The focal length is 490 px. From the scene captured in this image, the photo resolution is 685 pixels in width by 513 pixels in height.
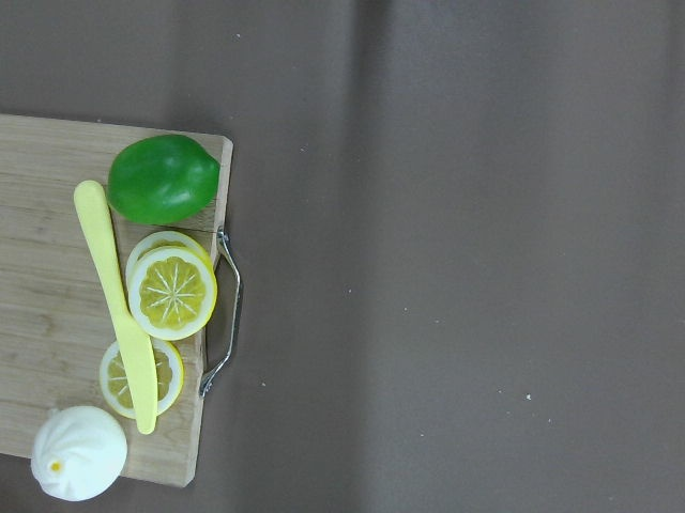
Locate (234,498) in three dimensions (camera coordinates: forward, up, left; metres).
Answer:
(0.345, -0.170, 0.076)

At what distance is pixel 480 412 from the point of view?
1.072ft

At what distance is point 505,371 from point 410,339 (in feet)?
0.214

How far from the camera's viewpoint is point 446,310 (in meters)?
0.329

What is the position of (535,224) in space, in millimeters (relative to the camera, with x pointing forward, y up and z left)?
(322, 20, -125)

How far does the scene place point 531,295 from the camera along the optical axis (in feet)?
1.059

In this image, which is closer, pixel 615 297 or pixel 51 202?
pixel 615 297

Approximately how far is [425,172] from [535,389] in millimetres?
160

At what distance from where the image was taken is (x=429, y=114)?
0.330m

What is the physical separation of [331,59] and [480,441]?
10.84 inches

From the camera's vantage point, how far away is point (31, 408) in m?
0.345

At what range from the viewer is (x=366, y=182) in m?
0.334

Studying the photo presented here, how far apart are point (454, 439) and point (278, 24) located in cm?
30.6

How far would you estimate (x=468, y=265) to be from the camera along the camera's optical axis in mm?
327

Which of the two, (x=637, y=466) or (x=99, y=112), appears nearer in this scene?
(x=637, y=466)

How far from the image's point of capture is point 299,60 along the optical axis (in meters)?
0.339

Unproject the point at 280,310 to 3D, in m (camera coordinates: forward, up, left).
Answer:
(0.341, -0.038, 0.043)

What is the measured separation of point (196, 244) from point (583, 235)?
0.251 m

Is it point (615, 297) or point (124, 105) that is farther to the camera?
point (124, 105)

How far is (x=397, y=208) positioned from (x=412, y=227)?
0.052 feet

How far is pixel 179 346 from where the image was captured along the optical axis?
332 mm
